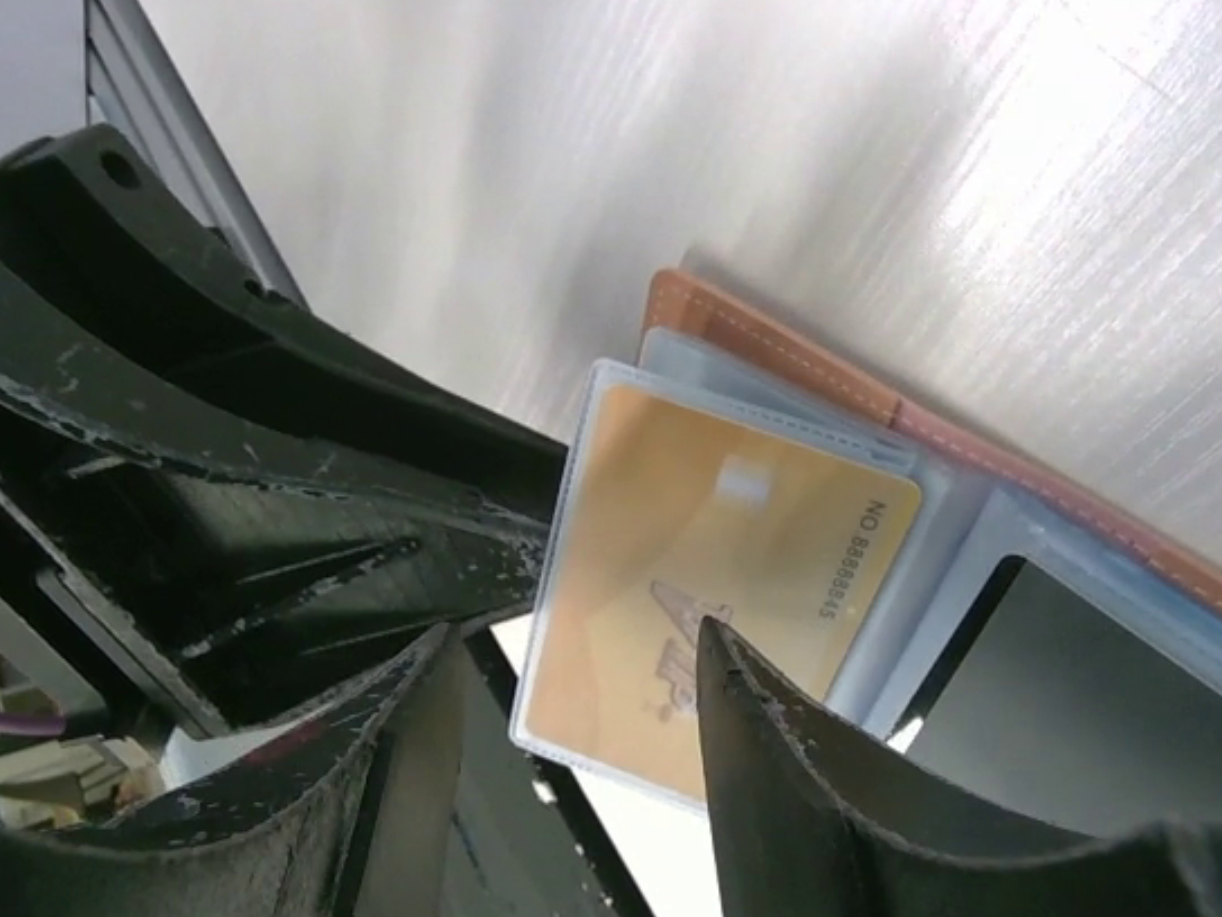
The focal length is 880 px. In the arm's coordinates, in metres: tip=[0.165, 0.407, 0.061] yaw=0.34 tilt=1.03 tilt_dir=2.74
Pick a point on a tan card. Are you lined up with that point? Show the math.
Tan card: at (697, 513)
Going straight down, the gripper lands at: (661, 617)
Offset right in the picture ≈ 0.009 m
Offset up in the picture ≈ 0.021 m
Picture right, in the arm's axes = (cos(yaw), sin(yaw)) = (cos(0.34), sin(0.34)) = (0.943, 0.333)
Picture up, in the arm's axes = (-sin(yaw), cos(yaw)) = (-0.333, 0.943)
Move = offset right × picture right + offset up × picture up = 0.009 × (0.943, 0.333) + 0.021 × (-0.333, 0.943) = (0.001, 0.023) m
Target = tip + move = (0.165, 0.407) + (0.001, 0.023) = (0.166, 0.430) m
Length of the move = √(0.001² + 0.023²) = 0.023 m
Lined up (within 0.02 m)? 0.023 ≥ 0.02, so no
